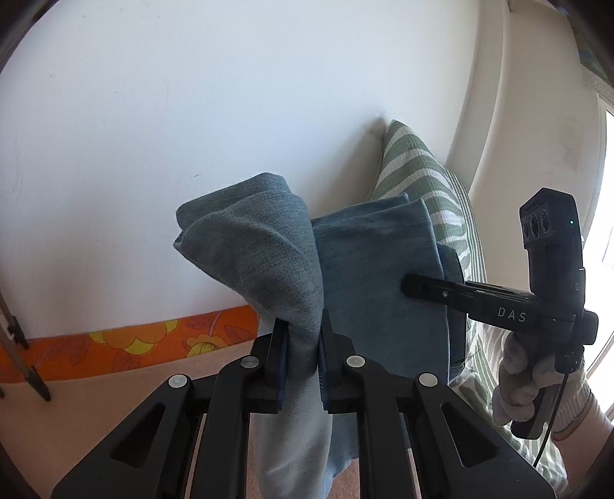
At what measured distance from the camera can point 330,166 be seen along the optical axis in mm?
394

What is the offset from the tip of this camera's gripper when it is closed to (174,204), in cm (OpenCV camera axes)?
(-16.1, -10.0, 13.0)

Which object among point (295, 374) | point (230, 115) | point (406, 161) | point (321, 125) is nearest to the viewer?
point (295, 374)

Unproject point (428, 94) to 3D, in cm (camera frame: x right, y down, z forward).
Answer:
(33.5, -43.5, 45.7)

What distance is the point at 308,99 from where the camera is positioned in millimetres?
294

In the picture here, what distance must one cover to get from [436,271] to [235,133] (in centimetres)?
27.4

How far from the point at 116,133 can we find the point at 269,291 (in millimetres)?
245

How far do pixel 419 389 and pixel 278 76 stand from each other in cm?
34.4

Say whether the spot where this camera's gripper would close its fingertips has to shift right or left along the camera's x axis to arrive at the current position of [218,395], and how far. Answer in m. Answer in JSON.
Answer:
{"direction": "left", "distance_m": 0.026}

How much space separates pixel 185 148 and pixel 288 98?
15.5 centimetres

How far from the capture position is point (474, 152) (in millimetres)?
667

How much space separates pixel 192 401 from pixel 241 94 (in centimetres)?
30.5

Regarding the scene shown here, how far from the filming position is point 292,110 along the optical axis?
0.956ft

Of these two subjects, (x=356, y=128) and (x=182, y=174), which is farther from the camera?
(x=356, y=128)

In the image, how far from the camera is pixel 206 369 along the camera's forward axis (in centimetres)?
27.8

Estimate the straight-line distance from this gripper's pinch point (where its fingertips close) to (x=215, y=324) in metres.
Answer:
0.279

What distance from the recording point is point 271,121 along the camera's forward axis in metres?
0.283

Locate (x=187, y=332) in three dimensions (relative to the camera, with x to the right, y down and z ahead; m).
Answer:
(-0.177, 0.116, 0.321)

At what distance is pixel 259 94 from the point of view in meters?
0.249

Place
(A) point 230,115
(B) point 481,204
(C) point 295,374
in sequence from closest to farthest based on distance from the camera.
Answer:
(C) point 295,374
(A) point 230,115
(B) point 481,204

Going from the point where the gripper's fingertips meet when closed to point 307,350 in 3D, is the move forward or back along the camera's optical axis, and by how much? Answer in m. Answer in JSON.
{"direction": "back", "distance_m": 0.032}

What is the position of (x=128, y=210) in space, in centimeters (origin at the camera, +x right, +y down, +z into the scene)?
(-20.8, -5.5, 22.2)

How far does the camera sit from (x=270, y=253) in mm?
100

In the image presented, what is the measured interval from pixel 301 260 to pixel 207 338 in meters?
0.293

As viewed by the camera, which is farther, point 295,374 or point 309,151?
point 309,151

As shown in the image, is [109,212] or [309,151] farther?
[309,151]

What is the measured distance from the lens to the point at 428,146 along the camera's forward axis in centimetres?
57.9
